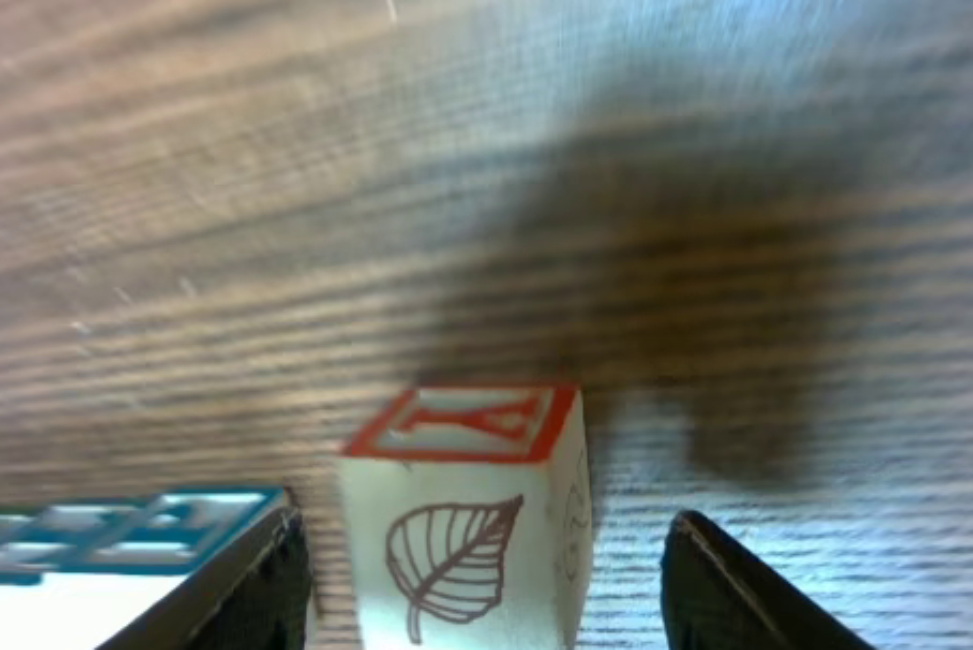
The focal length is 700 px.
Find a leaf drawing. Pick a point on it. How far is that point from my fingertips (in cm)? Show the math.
Where the fingertips would meet: pixel (481, 548), depth ≈ 9.5 cm
Leaf drawing: pixel (448, 539), depth ≈ 8.7 cm
Forward = object depth − fingertip depth = 8.7 − 9.5 = -0.8 cm
Right of the fingertips ≈ -0.4 cm
Down from the fingertips ≈ -0.4 cm
Straight-line distance = √(forward² + right² + down²) = √((-0.8)² + (-0.4)² + (-0.4)²) = 1.0 cm
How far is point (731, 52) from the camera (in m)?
0.096
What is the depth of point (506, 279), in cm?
11.2
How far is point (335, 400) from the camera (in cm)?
12.5
